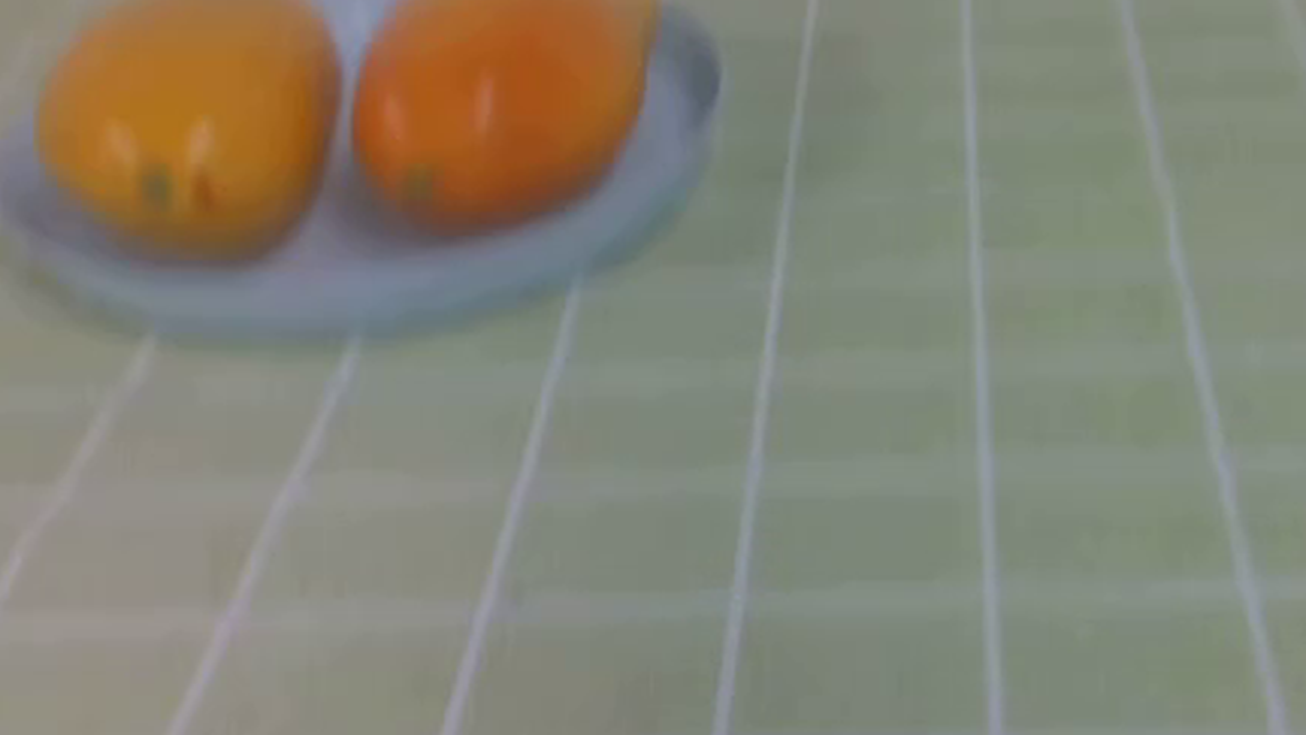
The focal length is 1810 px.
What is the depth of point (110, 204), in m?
0.396
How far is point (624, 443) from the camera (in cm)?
36.8
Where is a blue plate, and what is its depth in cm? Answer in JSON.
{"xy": [355, 270], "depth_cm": 38.8}
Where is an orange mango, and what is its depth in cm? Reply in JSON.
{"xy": [185, 119], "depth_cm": 39.1}
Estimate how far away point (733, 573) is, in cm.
33.5
